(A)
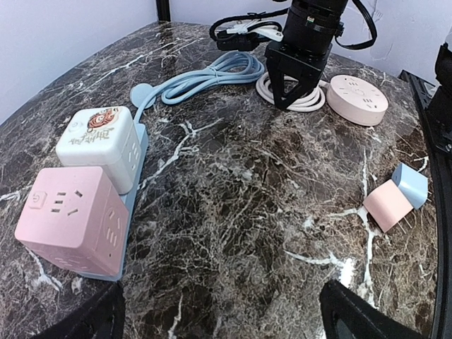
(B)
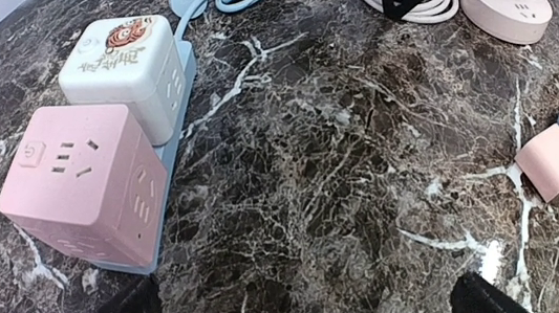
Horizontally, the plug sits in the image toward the left.
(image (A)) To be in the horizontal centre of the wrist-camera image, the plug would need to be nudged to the right.
